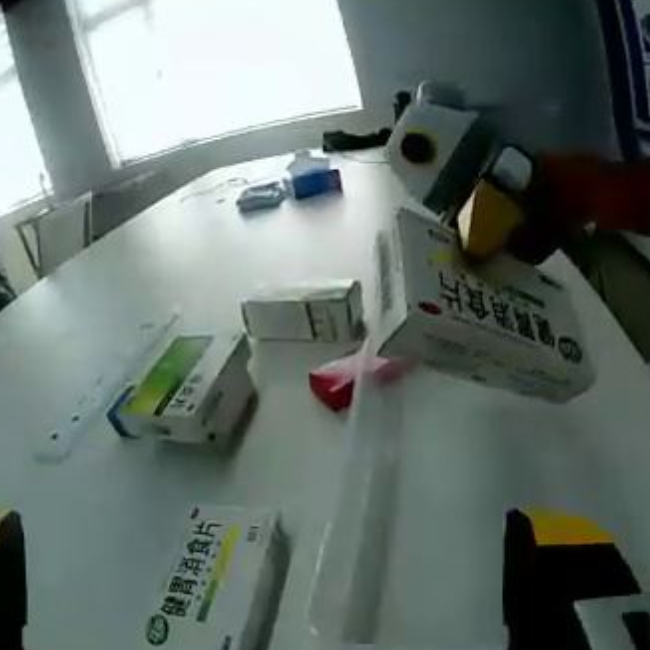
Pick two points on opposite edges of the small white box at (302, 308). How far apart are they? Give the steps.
Actual size ≈ 5.9 cm
Opposite edges: (300, 286), (305, 340)
Size in pixels = sqrt((305 - 300)^2 + (340 - 286)^2) = 54 px
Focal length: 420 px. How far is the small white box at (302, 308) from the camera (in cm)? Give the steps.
Distance from the camera = focal length * actual size / size in pixels = 420 * 5.9 / 54 = 45.9 cm
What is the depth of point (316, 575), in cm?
23.1
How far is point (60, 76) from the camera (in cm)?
248.0
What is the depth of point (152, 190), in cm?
253.0
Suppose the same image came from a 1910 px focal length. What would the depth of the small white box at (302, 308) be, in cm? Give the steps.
Distance from the camera = focal length * actual size / size in pixels = 1910 * 5.9 / 54 = 208.7 cm
